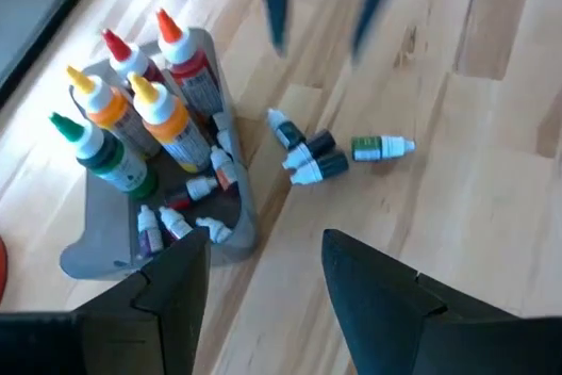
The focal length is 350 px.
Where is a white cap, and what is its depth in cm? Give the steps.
Location: (178, 51)
Edges: (163, 53), (192, 39)
Apparent size = sqrt((192 - 163)^2 + (53 - 39)^2) = 32 px
Actual size ≈ 2.5 cm
Depth = focal length * actual size / apparent size = 350 * 2.5 / 32 = 27.3 cm
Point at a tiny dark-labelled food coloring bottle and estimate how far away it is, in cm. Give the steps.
Location: (319, 144)
Edges: (283, 164), (332, 136)
Apparent size = sqrt((332 - 283)^2 + (164 - 136)^2) = 56 px
Actual size ≈ 4.7 cm
Depth = focal length * actual size / apparent size = 350 * 4.7 / 56 = 29.4 cm
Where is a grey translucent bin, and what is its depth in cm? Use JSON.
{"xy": [114, 225], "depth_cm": 32.9}
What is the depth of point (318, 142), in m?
0.292
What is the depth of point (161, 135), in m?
0.263
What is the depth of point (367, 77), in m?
0.322
